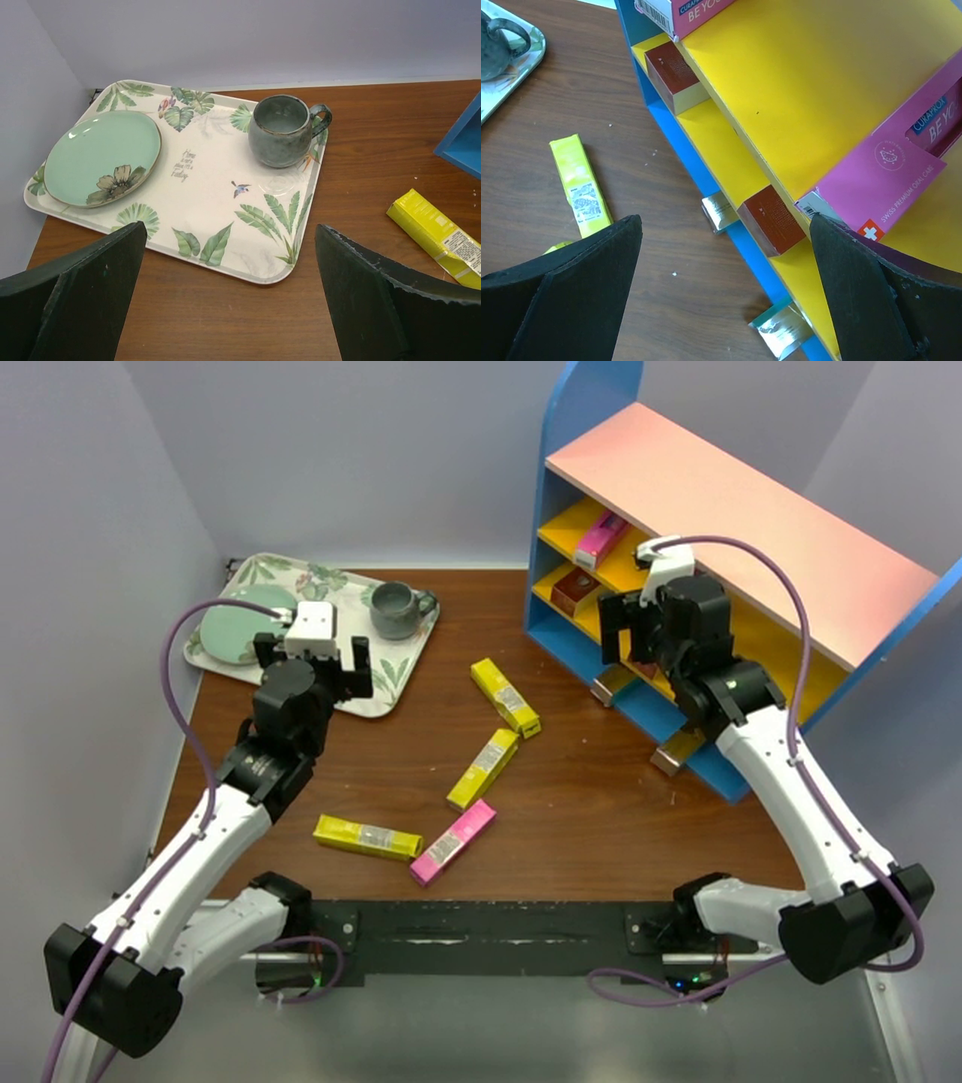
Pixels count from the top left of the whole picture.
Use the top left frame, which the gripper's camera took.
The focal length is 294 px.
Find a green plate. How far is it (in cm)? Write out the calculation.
Position in the image: (103, 156)
Opposite edges: (45, 190), (159, 129)
Span in pixels = sqrt((159 - 45)**2 + (190 - 129)**2) = 129 px
Physical span ~ 19.9 cm
Distance = focal length * physical span / span in pixels = 294 * 19.9 / 129 = 45.4 cm
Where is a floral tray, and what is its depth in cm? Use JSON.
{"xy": [217, 203], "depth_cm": 44.3}
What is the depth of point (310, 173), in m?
0.462
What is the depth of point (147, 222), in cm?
43.3
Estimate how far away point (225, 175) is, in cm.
47.0
